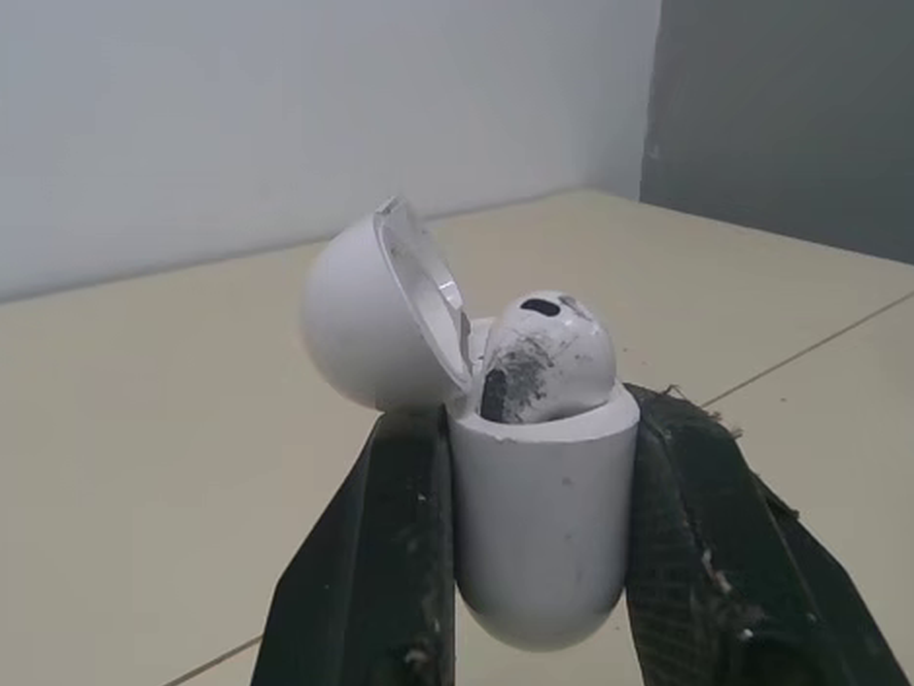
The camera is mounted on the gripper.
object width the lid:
2 cm
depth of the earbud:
8 cm
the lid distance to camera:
8 cm
